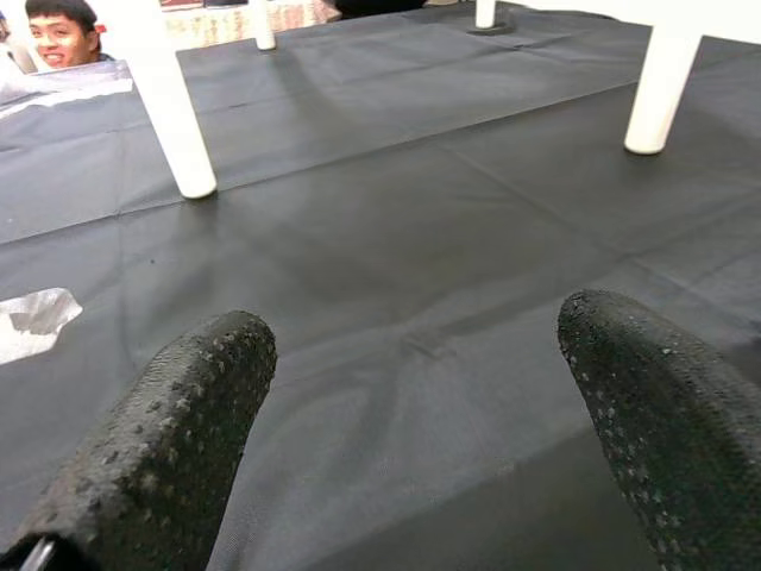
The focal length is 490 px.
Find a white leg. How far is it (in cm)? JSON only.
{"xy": [672, 48], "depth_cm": 31.1}
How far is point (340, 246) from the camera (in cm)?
29.0
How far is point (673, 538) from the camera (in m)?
0.07
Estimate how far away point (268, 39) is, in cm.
71.0
